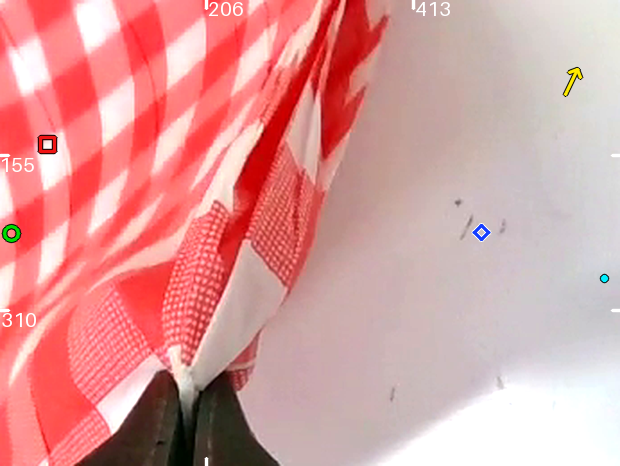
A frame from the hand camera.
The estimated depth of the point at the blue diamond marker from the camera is 30.4 cm.
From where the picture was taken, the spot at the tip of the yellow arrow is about 29.9 cm away.
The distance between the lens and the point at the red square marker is 39.1 cm.
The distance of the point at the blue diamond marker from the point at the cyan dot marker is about 5.0 cm.
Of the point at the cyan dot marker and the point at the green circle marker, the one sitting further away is the point at the green circle marker.
